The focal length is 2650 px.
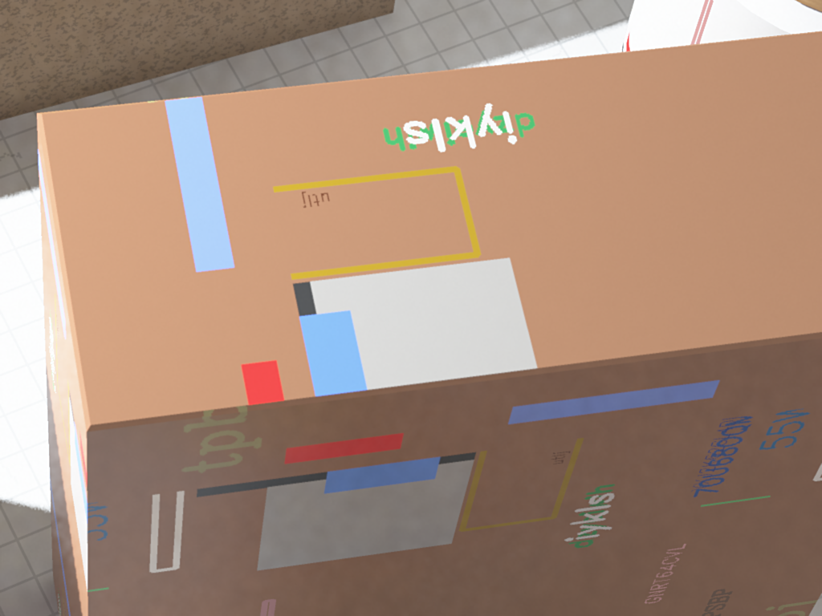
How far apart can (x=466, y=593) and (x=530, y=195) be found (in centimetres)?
10.0

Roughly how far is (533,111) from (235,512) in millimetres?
92

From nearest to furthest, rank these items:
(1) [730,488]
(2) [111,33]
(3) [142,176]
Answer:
(3) [142,176]
(1) [730,488]
(2) [111,33]

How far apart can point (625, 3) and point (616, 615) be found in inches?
9.61

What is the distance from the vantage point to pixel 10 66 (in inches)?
27.36

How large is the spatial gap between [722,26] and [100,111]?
0.629 ft

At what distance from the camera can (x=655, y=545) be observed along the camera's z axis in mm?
537

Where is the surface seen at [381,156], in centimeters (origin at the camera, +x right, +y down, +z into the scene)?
(-0.5, -2.7, 47.9)

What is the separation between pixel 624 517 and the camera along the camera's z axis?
52.2 cm

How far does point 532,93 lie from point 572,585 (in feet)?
0.371

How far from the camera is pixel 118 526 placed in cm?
48.0

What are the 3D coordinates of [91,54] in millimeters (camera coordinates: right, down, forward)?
(-85, -68, 705)

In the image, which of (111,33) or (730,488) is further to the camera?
(111,33)

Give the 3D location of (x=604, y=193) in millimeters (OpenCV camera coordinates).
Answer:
(35, -21, 480)

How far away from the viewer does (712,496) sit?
1.710 ft

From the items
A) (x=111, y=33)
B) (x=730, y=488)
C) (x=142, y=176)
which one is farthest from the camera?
(x=111, y=33)

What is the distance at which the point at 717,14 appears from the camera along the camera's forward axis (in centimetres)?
61.5

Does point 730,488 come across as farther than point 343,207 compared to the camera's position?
Yes

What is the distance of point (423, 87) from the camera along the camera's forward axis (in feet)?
1.599

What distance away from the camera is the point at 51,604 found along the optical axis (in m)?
0.645

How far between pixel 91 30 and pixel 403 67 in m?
0.092

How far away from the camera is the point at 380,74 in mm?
735
